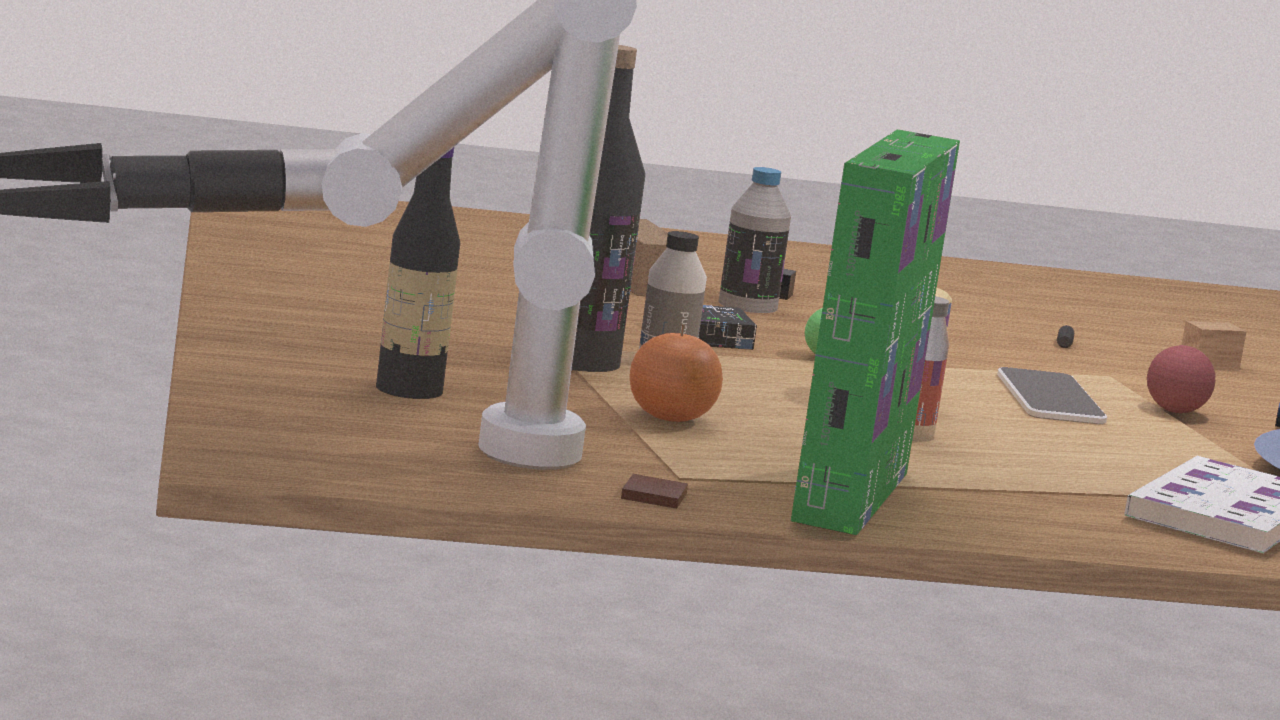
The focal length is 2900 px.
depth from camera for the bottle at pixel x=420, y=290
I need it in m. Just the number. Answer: 2.52
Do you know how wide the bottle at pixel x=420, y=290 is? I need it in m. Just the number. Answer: 0.06
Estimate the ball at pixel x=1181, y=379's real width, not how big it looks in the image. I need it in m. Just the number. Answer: 0.07
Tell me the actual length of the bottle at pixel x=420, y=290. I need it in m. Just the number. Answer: 0.21
